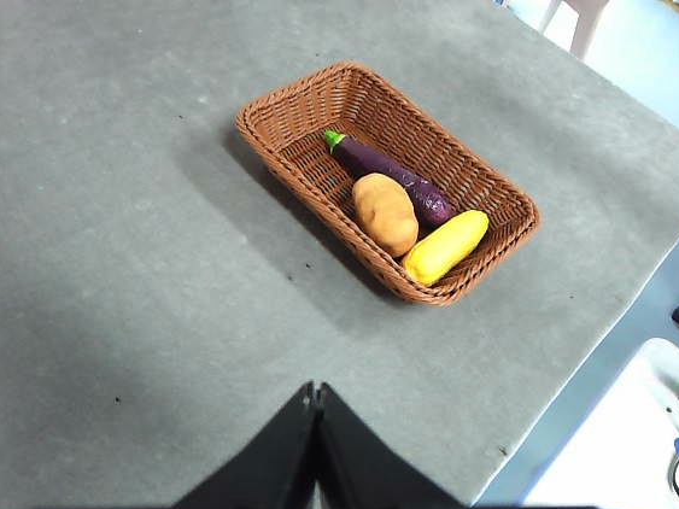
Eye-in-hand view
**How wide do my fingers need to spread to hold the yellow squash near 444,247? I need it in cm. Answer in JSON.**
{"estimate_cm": 3.9}

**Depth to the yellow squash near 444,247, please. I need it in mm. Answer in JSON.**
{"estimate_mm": 520}

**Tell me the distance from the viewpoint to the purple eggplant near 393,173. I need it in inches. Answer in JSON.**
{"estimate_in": 23.1}

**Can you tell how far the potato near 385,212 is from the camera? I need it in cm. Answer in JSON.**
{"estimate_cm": 53.0}

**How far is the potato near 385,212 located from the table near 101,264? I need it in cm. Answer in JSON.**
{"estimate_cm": 27.1}

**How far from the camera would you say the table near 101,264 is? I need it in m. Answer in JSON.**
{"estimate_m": 0.507}

